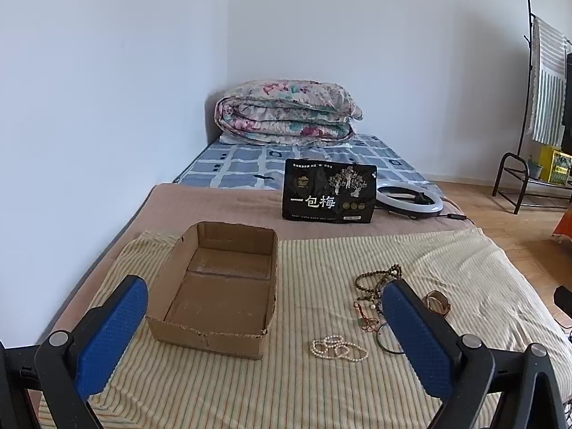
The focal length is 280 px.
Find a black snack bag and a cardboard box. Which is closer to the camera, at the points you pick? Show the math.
Black snack bag: at (321, 192), depth ≈ 68.5 cm
Cardboard box: at (211, 295), depth ≈ 44.9 cm
Comparison: 44.9 < 68.5
Closer to the camera: cardboard box
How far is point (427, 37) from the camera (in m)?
1.493
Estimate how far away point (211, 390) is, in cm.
29.7
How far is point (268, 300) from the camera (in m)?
0.438
